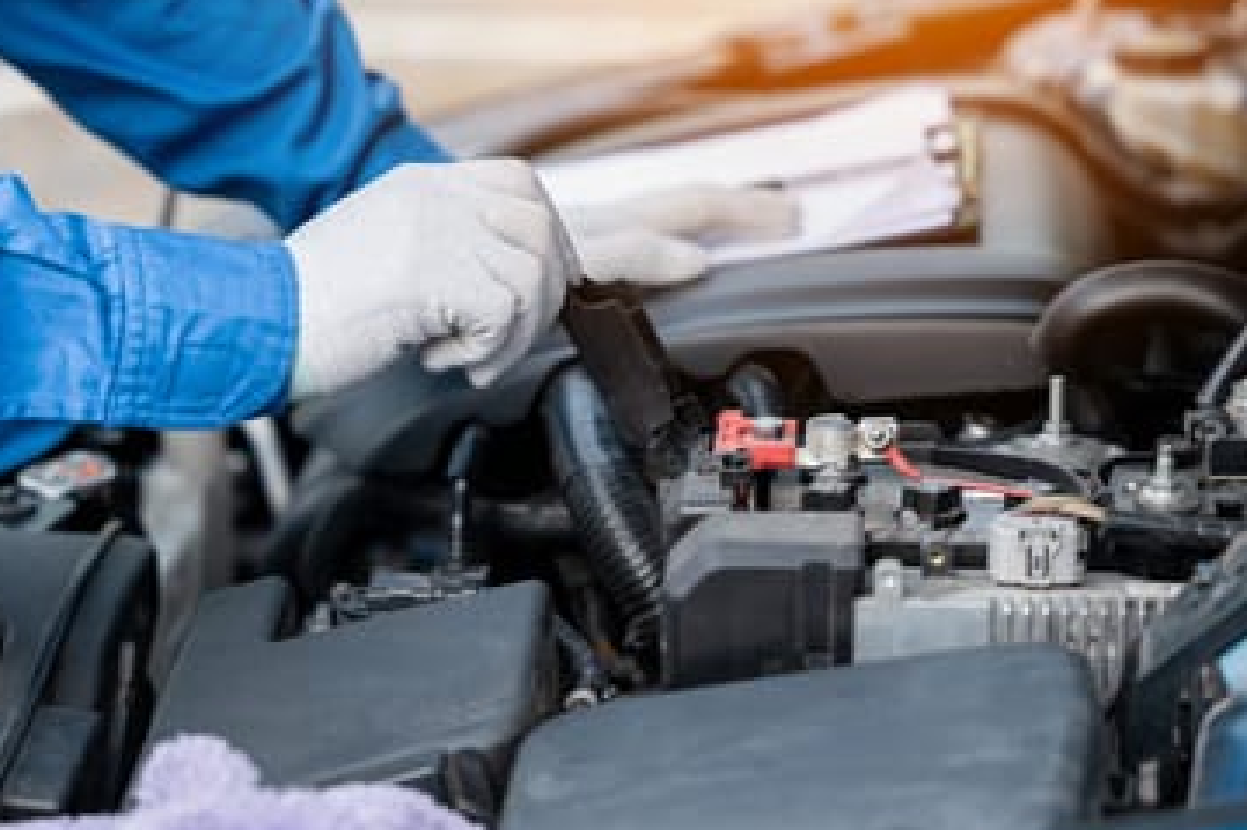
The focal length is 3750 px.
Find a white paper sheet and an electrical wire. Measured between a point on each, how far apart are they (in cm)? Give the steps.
White paper sheet: pixel (811, 164), depth ≈ 189.6 cm
Electrical wire: pixel (953, 480), depth ≈ 153.8 cm
Difference in the image plane ≈ 14.8 cm
Depth difference = 189.6 - 153.8 = 35.8 cm
Straight-line distance = √(difference in the image plane² + depth difference²) = √(14.8² + 35.8²) = 38.7 cm
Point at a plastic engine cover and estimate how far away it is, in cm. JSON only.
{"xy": [369, 689], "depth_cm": 145.7}
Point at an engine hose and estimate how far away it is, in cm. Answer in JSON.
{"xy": [606, 501], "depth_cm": 161.4}
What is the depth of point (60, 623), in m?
1.614
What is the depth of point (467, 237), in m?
1.542
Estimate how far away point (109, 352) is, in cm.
148.5
